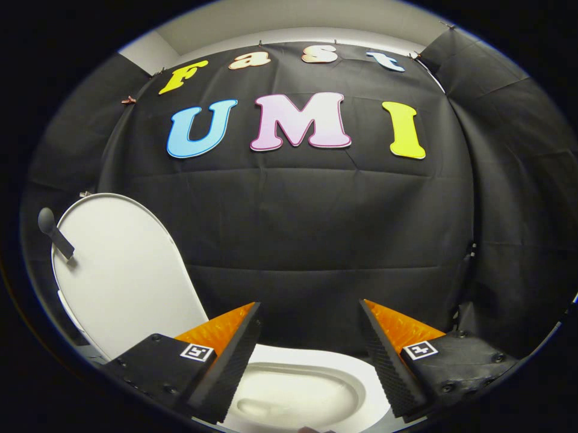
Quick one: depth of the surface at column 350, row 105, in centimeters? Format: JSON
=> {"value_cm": 67.1}
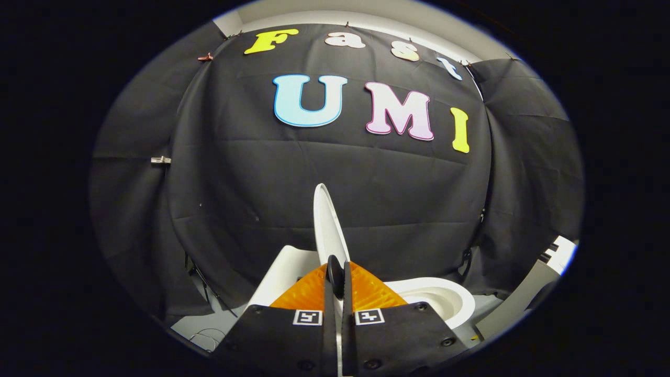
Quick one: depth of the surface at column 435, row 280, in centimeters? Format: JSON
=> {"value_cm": 52.1}
